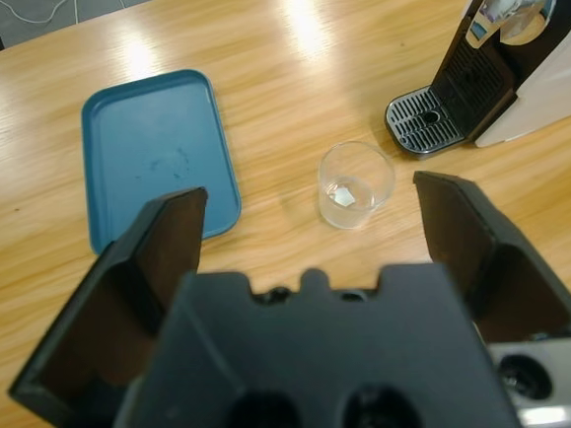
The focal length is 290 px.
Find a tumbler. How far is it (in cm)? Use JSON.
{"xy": [353, 185], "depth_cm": 35.3}
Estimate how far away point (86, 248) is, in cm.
33.5
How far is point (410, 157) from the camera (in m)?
0.365
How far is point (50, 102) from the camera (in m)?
0.396
